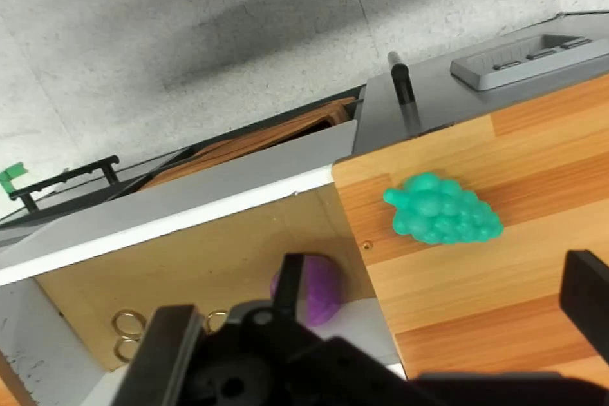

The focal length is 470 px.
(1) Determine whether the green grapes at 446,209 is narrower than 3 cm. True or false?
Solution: False
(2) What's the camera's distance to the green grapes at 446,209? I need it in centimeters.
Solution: 27.7
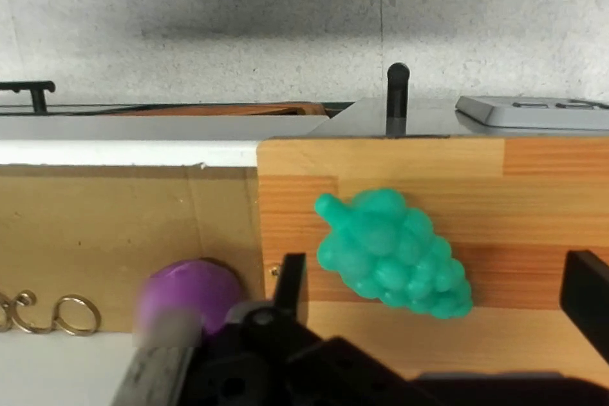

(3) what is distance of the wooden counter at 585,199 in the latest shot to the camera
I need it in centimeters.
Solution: 20.2
